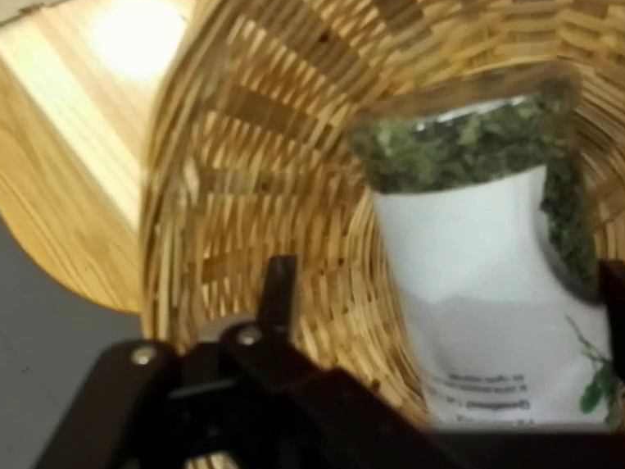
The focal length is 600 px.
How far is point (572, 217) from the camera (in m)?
0.124
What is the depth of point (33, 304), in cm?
146.9
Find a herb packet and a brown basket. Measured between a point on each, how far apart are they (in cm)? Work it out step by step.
Herb packet: pixel (482, 243), depth ~ 12.3 cm
Brown basket: pixel (269, 129), depth ~ 14.2 cm
Offset across the image ~ 5.3 cm
Depth offset = 14.2 - 12.3 = 1.9 cm
Total distance = sqrt(offset across the image**2 + depth offset**2) = sqrt(5.3**2 + 1.9**2) = 5.6 cm
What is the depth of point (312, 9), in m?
0.128
